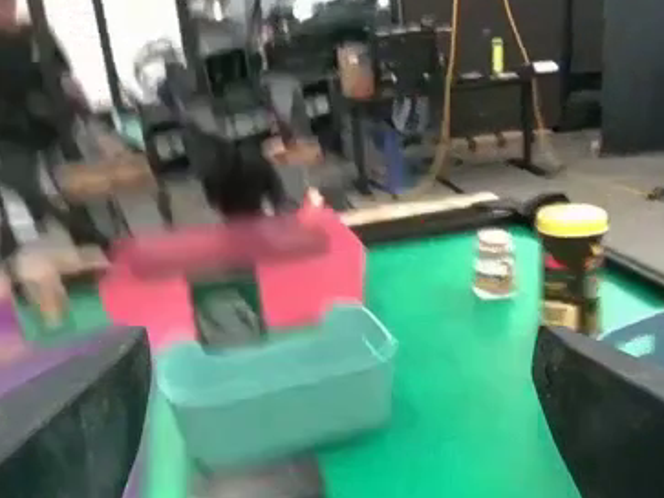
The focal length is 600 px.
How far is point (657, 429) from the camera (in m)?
0.080
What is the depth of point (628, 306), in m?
0.532
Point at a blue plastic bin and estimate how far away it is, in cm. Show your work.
Position in the image: (277, 398)
Opposite edges: (176, 414), (391, 362)
Size in the image = sqrt((391 - 176)^2 + (414 - 362)^2) = 221 px
True size ≈ 13.9 cm
Distance = focal length * true size / size in the image = 600 * 13.9 / 221 = 37.7 cm
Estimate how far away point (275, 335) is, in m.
0.572
